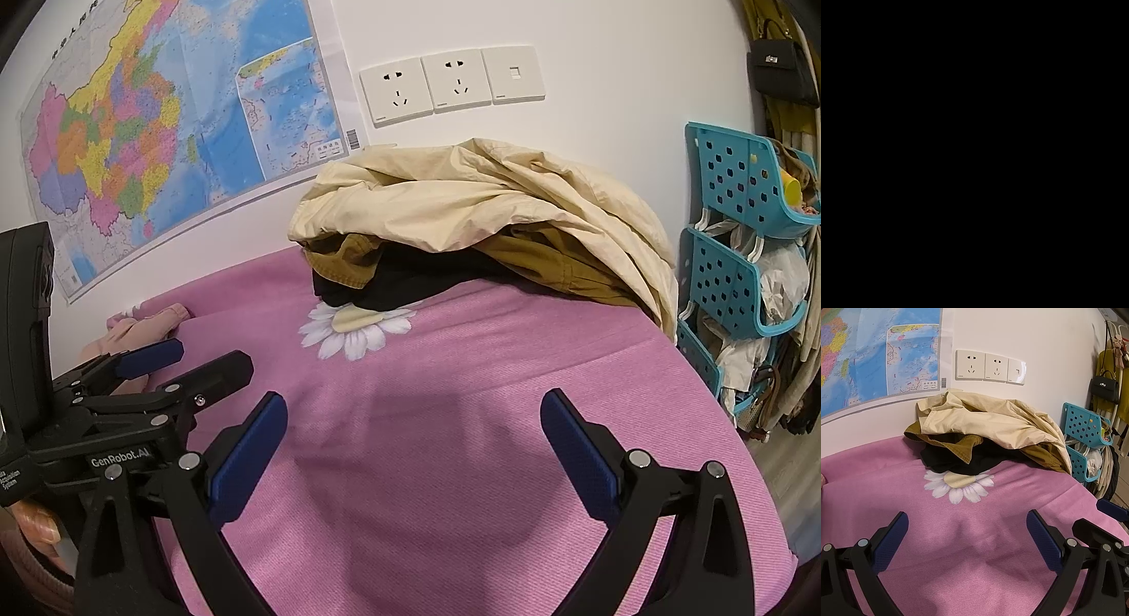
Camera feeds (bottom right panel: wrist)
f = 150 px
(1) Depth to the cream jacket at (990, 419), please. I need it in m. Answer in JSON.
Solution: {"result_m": 0.291}
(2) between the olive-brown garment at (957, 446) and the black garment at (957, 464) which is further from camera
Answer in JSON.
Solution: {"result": "black garment"}
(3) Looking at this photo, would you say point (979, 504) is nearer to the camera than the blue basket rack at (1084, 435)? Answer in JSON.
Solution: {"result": true}
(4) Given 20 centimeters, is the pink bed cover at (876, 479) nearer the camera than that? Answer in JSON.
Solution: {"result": false}
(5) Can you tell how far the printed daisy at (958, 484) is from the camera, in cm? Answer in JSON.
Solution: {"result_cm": 29.6}
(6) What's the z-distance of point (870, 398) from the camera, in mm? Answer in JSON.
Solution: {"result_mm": 269}
